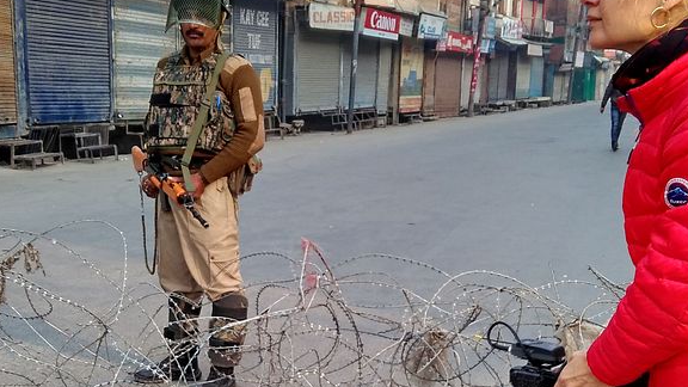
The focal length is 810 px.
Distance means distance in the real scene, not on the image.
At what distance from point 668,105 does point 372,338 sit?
3624 millimetres

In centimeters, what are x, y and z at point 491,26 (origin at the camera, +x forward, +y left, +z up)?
(3798, -688, 779)

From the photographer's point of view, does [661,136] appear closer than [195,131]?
Yes

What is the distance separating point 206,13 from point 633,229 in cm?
261

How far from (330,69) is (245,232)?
1662cm

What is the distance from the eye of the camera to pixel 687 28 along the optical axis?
61.1 inches

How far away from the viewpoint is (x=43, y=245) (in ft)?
22.8

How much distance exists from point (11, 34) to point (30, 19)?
0.51 meters

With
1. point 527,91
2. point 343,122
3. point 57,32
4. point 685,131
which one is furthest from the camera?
point 527,91

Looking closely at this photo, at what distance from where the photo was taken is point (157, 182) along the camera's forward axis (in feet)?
12.8

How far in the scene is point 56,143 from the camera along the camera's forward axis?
46.8 ft

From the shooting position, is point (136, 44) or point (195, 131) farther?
point (136, 44)

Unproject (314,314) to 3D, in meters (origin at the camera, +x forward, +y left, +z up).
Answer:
(5.35, 0.20, -0.81)

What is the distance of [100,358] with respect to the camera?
14.3 feet

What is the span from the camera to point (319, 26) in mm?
22250

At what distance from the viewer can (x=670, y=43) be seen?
1.55 meters

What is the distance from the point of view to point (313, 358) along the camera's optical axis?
179 inches

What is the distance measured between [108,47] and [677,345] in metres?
15.1

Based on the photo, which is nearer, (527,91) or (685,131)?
(685,131)

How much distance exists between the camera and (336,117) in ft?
79.8

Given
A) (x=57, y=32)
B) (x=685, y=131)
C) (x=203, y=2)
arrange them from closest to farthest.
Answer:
1. (x=685, y=131)
2. (x=203, y=2)
3. (x=57, y=32)

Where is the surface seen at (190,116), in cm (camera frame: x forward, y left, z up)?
(387, 74, 37)

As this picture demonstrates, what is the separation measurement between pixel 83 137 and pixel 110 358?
10.6 m
